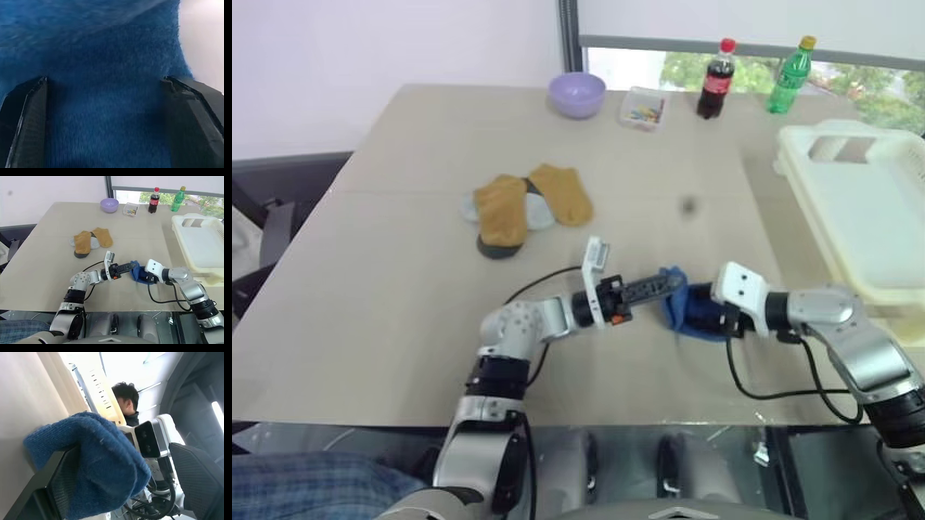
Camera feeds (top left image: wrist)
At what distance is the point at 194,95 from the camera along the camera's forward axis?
0.08 m

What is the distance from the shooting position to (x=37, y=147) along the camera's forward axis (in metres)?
0.08

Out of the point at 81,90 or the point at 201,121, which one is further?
the point at 81,90

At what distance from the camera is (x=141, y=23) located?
0.317 feet

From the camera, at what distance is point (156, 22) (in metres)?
0.10

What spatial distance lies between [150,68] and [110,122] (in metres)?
0.02

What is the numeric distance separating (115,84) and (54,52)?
25 mm

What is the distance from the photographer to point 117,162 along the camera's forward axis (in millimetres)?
94

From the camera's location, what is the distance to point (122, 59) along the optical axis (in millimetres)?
98

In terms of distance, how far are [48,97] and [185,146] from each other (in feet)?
0.15

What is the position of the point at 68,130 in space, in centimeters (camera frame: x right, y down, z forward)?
(-1.5, 1.6, 9.5)

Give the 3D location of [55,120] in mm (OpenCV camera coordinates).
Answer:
(-20, 13, 96)

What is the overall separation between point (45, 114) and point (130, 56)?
3.6 cm

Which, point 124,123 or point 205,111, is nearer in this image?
point 205,111

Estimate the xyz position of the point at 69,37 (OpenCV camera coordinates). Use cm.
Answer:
(-1.4, -1.5, 8.9)

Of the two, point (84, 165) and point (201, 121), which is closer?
point (201, 121)

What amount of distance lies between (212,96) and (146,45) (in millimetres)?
30

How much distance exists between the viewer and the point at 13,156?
6.2 cm

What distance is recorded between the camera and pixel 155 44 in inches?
3.93

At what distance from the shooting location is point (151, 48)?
9.9cm
